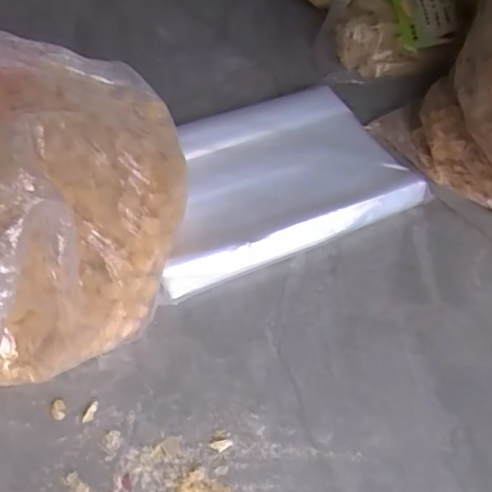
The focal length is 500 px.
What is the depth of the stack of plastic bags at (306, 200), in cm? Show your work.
Endpoints: (161, 293), (428, 186)
True size ≈ 38.7 cm
Size in the image = √((428 − 161)² + (293 − 186)²) = 288 px
Depth = focal length × true size / size in the image = 500 × 38.7 / 288 = 67.2 cm
